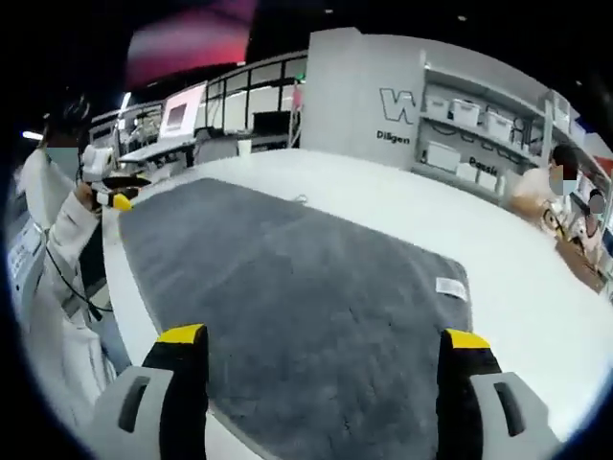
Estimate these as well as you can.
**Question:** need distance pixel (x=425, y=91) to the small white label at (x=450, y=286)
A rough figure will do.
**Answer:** Looks like 275 centimeters.

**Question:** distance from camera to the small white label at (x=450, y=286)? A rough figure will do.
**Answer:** The depth is 23 centimeters.

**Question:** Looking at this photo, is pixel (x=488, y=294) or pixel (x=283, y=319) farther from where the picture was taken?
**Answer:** Pixel (x=488, y=294) is more distant.

